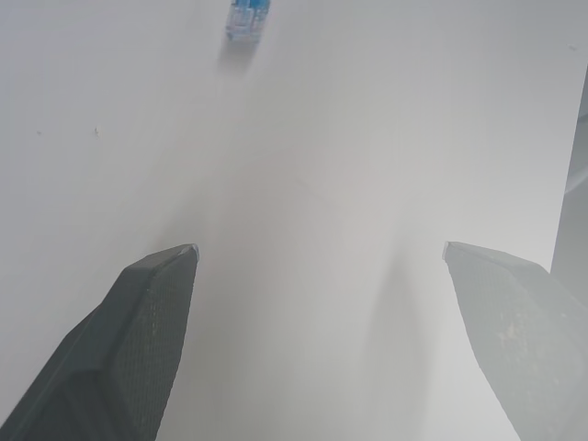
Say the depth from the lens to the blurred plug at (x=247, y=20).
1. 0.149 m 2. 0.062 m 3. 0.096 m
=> 1
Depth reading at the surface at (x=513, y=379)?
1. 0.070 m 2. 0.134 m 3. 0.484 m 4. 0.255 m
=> 1
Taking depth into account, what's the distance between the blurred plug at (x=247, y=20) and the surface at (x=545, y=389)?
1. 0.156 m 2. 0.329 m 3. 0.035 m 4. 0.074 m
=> 1
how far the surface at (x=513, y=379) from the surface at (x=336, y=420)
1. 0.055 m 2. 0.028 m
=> 1
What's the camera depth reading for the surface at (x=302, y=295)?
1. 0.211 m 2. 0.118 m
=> 2
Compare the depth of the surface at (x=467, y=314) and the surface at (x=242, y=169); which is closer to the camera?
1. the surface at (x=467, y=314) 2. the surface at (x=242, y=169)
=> 1
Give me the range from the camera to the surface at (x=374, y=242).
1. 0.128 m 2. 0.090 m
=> 1
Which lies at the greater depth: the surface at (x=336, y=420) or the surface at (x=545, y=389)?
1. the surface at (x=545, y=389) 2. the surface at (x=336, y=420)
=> 2
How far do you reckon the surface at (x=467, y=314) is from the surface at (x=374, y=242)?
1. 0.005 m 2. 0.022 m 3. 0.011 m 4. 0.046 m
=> 4
